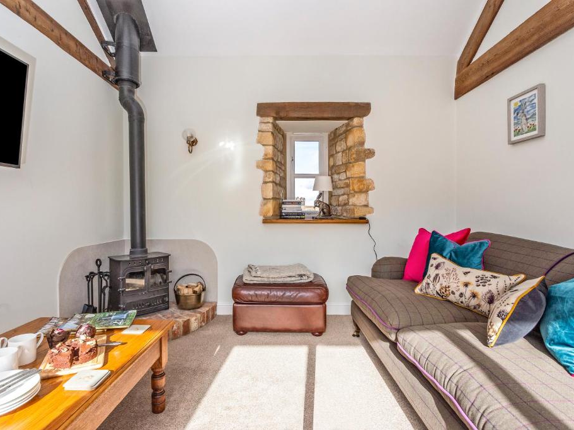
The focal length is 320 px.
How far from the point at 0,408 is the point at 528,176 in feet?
10.1

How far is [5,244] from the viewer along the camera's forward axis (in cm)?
185

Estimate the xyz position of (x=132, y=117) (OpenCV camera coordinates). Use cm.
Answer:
(-138, -87, 277)

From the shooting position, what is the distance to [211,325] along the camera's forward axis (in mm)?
2904

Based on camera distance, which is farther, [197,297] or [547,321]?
[197,297]

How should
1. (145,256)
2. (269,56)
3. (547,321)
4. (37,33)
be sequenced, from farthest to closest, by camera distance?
(269,56), (145,256), (37,33), (547,321)

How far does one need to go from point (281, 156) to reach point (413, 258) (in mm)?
2064

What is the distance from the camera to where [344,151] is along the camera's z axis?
3590 mm

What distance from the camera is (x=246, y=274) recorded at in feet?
9.27

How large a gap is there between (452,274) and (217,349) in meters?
1.75

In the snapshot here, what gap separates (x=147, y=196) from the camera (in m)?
3.25

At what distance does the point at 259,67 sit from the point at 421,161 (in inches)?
76.3

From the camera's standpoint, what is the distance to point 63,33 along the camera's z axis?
2.36 meters

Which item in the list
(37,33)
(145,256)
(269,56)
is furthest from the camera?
(269,56)

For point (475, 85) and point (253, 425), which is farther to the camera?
point (475, 85)

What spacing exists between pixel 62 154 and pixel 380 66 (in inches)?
119

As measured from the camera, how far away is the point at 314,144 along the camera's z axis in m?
4.45

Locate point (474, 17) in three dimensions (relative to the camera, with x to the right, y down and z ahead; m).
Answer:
(1.73, -1.82, 2.96)

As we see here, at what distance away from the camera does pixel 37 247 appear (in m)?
2.09

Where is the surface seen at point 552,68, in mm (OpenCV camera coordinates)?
(1732, -960, 2111)

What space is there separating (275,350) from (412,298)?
42.5 inches

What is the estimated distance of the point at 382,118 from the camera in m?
3.28

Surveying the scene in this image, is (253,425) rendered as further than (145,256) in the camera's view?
No
